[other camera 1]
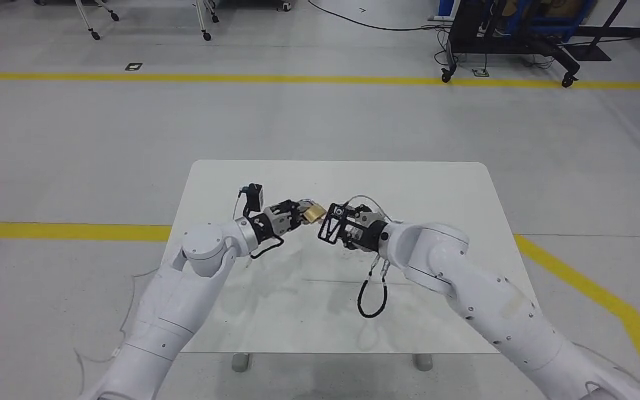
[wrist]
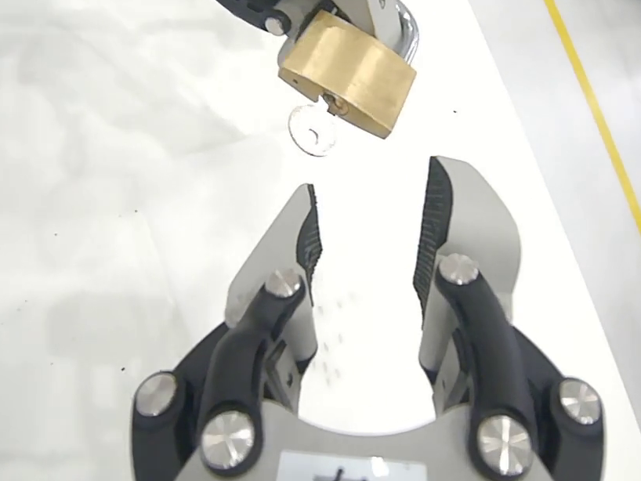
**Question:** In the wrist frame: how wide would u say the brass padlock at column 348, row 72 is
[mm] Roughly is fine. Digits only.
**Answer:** 30

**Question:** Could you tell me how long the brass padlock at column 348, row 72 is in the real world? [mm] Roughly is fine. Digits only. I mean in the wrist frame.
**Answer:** 46

